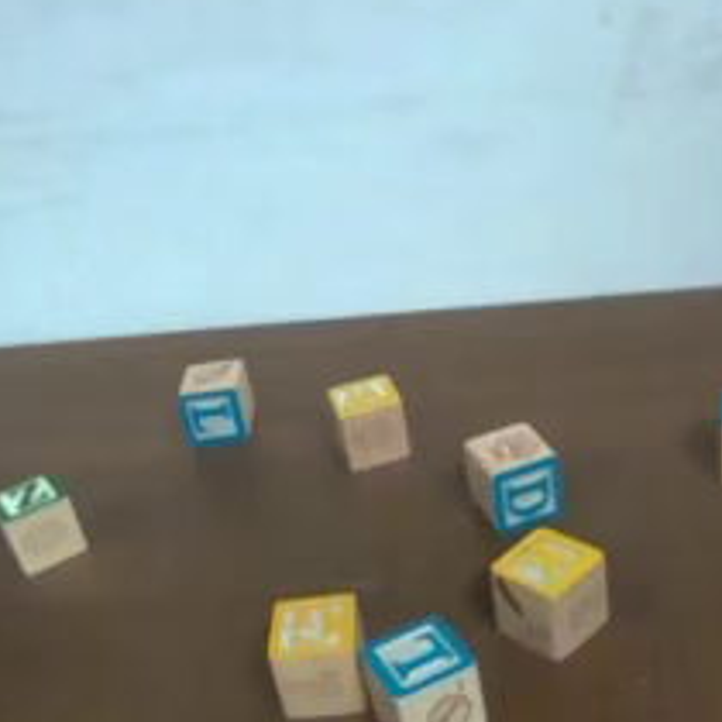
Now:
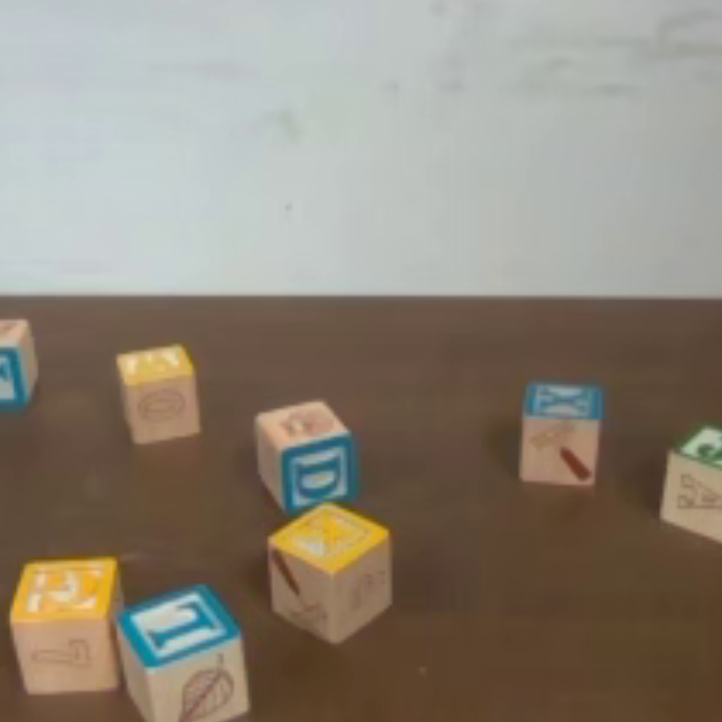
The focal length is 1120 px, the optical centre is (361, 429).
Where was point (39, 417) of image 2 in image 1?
[261, 448]
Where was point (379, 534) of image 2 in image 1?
[594, 556]
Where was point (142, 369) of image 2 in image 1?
[353, 402]
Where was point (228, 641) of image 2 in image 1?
[465, 668]
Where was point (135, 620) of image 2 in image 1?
[379, 653]
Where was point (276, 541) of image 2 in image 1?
[498, 568]
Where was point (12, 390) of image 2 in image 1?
[234, 426]
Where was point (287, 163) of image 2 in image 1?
[467, 183]
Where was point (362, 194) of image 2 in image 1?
[542, 204]
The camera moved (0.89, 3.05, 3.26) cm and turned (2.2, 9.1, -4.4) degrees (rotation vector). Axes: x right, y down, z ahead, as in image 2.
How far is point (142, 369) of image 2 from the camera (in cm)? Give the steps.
Match in image 1: (353, 402)
Lens distortion: small
Corrected for the turn = (353, 402) rotated by (-2.2, -9.1, 4.4) degrees = (174, 438)
Shift in y = 438 - 369 = 69 px
Pixels from centre = 438 - 429 = 9 px
Depth = (focal length * move down - pixels from centre * move ahead) / shift = (1120 * 3.05 - 9 * 3.26) / 69 = (3416 - 29.34) / 69 = 3386.66 / 69 = 49.1 cm
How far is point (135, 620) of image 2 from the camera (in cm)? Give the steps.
Match in image 1: (379, 653)
Lens distortion: small
Corrected for the turn = (379, 653) rotated by (-2.2, -9.1, 4.4) degrees = (180, 695)
Shift in y = 695 - 620 = 75 px
Pixels from centre = 695 - 429 = 266 px
Depth = (focal length * move down - pixels from centre * move ahead) / shift = (1120 * 3.05 - 266 * 3.26) / 75 = (3416 - 867.16) / 75 = 2548.84 / 75 = 34.0 cm
